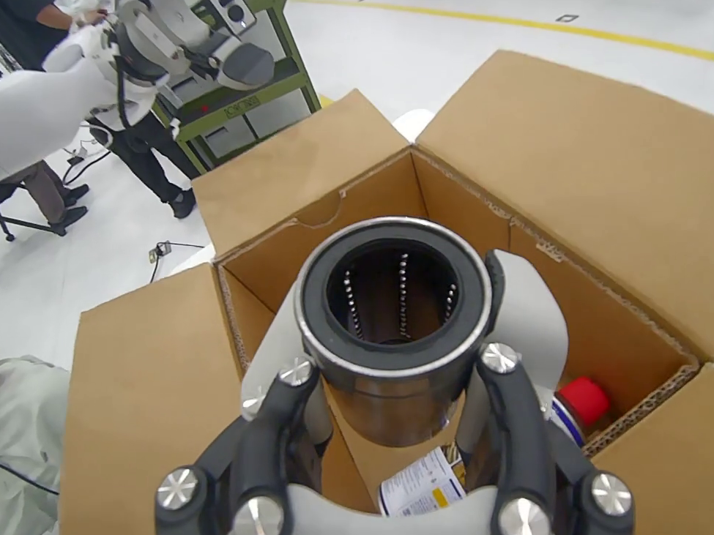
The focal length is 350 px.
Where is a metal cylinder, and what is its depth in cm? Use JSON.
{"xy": [392, 309], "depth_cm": 12.5}
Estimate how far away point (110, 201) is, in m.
2.121
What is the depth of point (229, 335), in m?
0.273
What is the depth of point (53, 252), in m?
1.936
